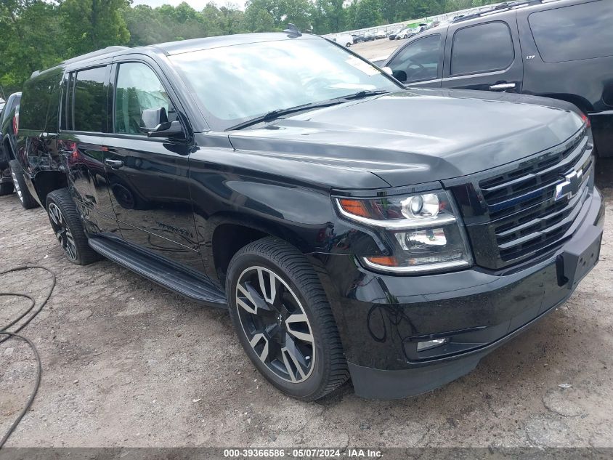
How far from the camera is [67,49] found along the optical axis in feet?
118

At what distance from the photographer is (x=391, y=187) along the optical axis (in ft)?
7.12

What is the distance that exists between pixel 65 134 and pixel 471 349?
3938mm

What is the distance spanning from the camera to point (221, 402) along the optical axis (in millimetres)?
2967

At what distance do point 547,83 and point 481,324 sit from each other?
3.93 m

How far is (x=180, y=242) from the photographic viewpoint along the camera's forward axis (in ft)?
11.1

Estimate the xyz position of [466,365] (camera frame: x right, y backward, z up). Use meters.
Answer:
(0.68, -2.31, -0.58)

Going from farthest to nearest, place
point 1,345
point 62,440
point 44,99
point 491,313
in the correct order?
point 44,99 → point 1,345 → point 62,440 → point 491,313

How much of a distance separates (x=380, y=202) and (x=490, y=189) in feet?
1.47

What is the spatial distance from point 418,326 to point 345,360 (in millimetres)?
466

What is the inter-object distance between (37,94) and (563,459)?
544 centimetres

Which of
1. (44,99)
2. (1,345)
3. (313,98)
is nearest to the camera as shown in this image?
(313,98)

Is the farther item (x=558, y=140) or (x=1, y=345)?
(x=1, y=345)

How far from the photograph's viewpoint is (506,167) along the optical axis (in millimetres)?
2248

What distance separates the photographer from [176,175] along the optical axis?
3.17 m

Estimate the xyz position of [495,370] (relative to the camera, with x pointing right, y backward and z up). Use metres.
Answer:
(0.99, -2.83, -0.73)

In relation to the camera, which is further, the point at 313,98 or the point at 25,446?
the point at 313,98

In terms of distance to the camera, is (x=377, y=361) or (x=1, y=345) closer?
(x=377, y=361)

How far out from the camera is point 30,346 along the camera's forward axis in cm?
399

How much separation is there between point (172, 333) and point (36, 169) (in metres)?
2.79

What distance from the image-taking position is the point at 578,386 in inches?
103

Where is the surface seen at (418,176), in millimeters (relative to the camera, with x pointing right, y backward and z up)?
(449, -2168, 215)

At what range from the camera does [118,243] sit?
439cm
